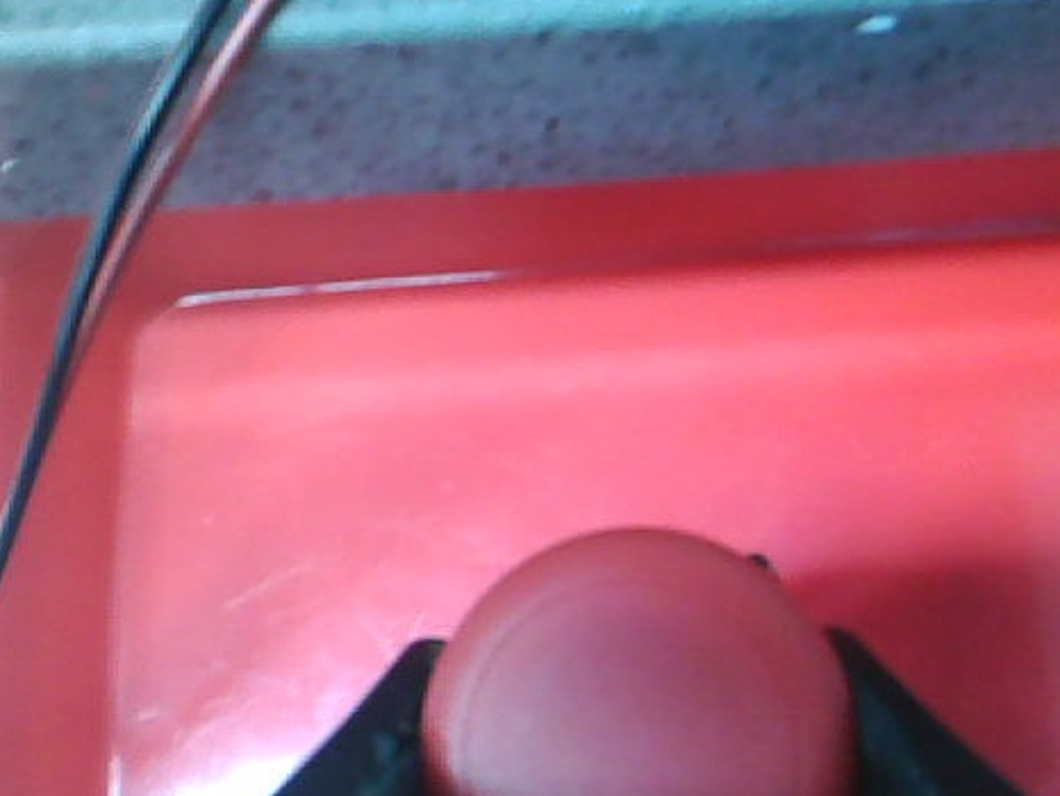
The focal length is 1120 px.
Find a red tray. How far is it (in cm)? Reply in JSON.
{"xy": [1049, 462], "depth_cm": 20.5}
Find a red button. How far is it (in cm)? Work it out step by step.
Position in the image: (640, 742)
Edges: (428, 753), (851, 753)
Apparent size = 851 - 428 = 423 px
Real size ~ 3.5 cm
Depth = focal length * real size / apparent size = 1120 * 3.5 / 423 = 9.3 cm
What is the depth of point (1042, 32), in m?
0.135
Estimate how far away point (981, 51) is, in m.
0.137
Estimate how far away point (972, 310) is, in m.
0.213
